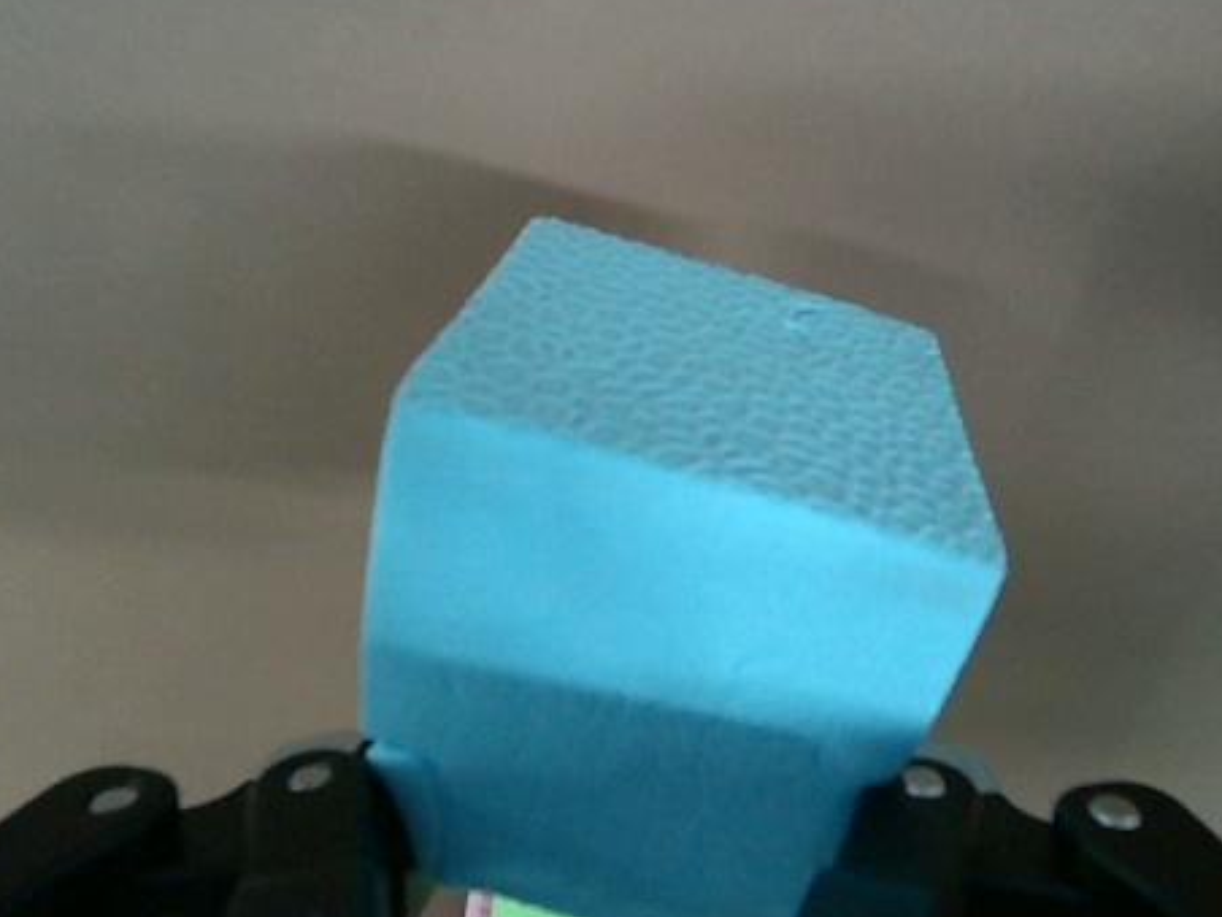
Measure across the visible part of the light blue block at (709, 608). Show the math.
Physical size ≈ 5.7 cm
Edges: (376, 516), (955, 676)
Apparent size = √((955 - 376)² + (676 - 516)²) = 601 px
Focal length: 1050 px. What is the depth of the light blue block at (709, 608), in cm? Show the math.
Depth = focal length × physical size / apparent size = 1050 × 5.7 / 601 = 10.0 cm
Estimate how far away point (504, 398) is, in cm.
9.8
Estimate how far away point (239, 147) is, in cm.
20.4
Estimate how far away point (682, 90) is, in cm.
20.5
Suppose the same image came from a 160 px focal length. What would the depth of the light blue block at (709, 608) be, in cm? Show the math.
Depth = focal length × physical size / apparent size = 160 × 5.7 / 601 = 1.5 cm
